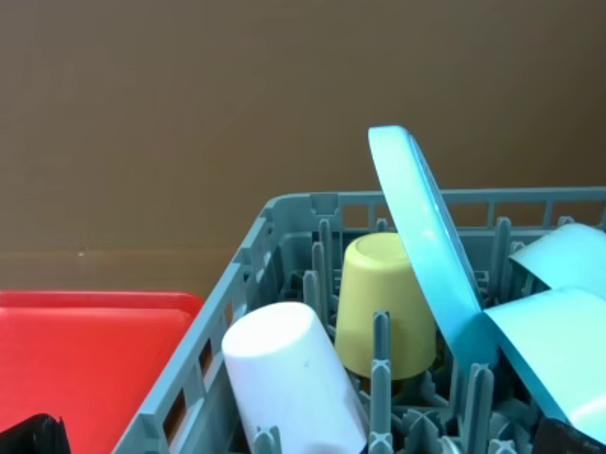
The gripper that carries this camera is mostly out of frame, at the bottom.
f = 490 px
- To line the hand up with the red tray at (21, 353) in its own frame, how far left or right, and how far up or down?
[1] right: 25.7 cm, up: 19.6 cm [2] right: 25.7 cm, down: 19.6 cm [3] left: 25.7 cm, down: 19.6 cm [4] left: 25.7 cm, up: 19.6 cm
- [3] left: 25.7 cm, down: 19.6 cm
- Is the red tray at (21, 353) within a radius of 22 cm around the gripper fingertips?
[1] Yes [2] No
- [2] No
